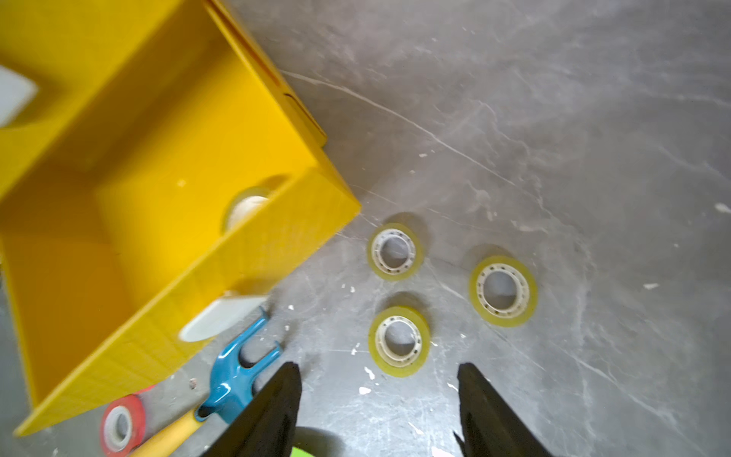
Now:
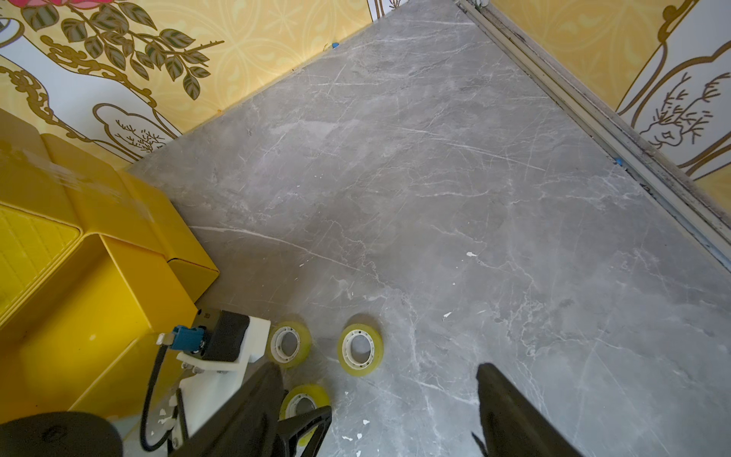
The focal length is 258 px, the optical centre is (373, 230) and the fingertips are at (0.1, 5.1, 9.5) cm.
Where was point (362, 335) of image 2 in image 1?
[507, 273]
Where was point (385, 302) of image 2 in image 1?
[546, 240]
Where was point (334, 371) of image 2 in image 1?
[449, 304]
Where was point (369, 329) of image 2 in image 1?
[524, 270]
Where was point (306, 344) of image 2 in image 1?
[418, 260]
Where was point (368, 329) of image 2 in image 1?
[523, 269]
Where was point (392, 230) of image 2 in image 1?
[582, 137]
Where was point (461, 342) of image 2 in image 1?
[664, 330]
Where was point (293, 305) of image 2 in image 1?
[403, 205]
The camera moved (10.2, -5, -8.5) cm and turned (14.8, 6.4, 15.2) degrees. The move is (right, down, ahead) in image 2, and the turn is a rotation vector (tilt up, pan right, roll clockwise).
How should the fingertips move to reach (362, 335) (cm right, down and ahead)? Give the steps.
Same point in image 1: (507, 273)
Lens distortion: small
Without the rotation = (507, 273) rotated by (-14.8, -6.4, -15.2) degrees = (494, 306)
Disparity in x = 494 − 362 = 132 px
Pixels from centre = 494 − 373 = 121 px
Depth = (focal length × move right − pixels from centre × move ahead) ÷ disparity = (258 × 10.2 − 121 × (-8.5)) ÷ 132 = (2631.6 − (-1028.5)) ÷ 132 = 3660.1 ÷ 132 = 27.7 cm
Right of the camera ≈ -1.1 cm
Down from the camera ≈ 10.5 cm
From the fingertips = (right, down, depth) − fingertips = (-1.1, 10.5, 27.7) − (0.1, 5.1, 9.5) = (-1.2, 5.4, 18.2) cm
Between the fingers? no
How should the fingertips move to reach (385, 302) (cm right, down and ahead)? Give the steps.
Same point in image 1: (546, 240)
Lens distortion: small
Without the rotation = (546, 240) rotated by (-14.8, -6.4, -15.2) degrees = (516, 264)
Disparity in x = 516 − 385 = 131 px
Pixels from centre = 516 − 373 = 143 px
Depth = (focal length × move right − pixels from centre × move ahead) ÷ disparity = (258 × 10.2 − 143 × (-8.5)) ÷ 131 = (2631.6 − (-1215.5)) ÷ 131 = 3847.1 ÷ 131 = 29.4 cm
Right of the camera ≈ 1.4 cm
Down from the camera ≈ 7.7 cm
From the fingertips = (right, down, depth) − fingertips = (1.4, 7.7, 29.4) − (0.1, 5.1, 9.5) = (1.3, 2.6, 19.9) cm
Between the fingers? no
